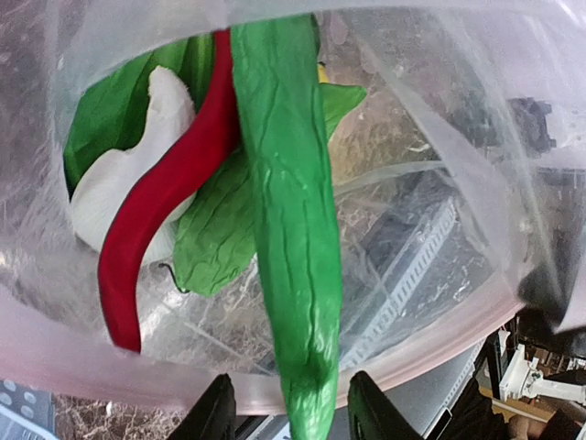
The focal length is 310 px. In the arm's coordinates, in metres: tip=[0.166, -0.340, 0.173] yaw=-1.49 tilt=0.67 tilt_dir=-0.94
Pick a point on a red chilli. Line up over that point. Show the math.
Red chilli: pixel (192, 160)
Going straight down, the gripper lands at: (289, 385)
Offset right in the image ≈ -0.020 m
Offset up in the image ≈ 0.074 m
Image right, in the arm's axes = (cos(yaw), sin(yaw)) = (cos(-1.49), sin(-1.49)) = (0.081, -0.997)
Image up, in the arm's axes = (-sin(yaw), cos(yaw)) = (0.997, 0.081)
Move = offset right × image right + offset up × image up = -0.020 × (0.081, -0.997) + 0.074 × (0.997, 0.081) = (0.072, 0.026) m
Goal = tip + move = (0.166, -0.340) + (0.072, 0.026) = (0.238, -0.314) m
Length of the move = √(0.072² + 0.026²) = 0.077 m
Lined up before the move (within 0.02 m)? 0.077 ≥ 0.02, so no
